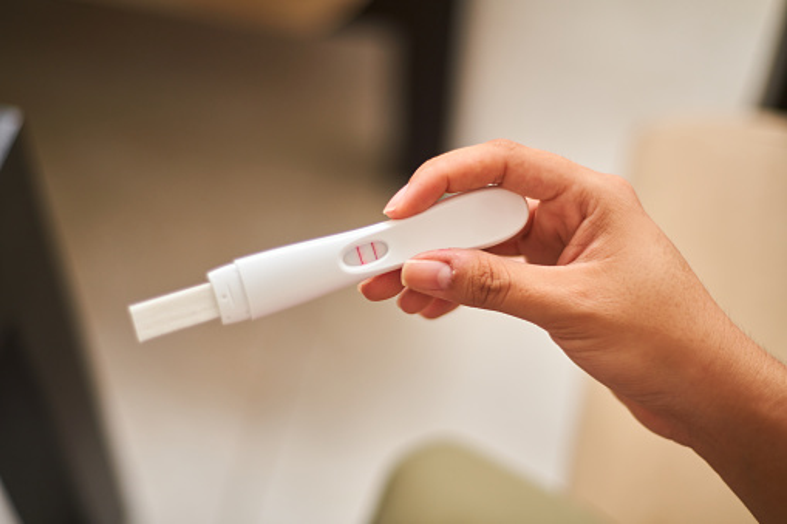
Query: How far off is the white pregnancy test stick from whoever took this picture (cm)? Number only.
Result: 31.8
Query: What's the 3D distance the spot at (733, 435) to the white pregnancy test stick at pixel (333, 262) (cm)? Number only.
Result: 14.9
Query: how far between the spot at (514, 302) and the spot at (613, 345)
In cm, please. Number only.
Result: 3.8
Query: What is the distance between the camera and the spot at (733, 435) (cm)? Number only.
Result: 32.2
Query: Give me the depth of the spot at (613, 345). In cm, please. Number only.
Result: 31.8
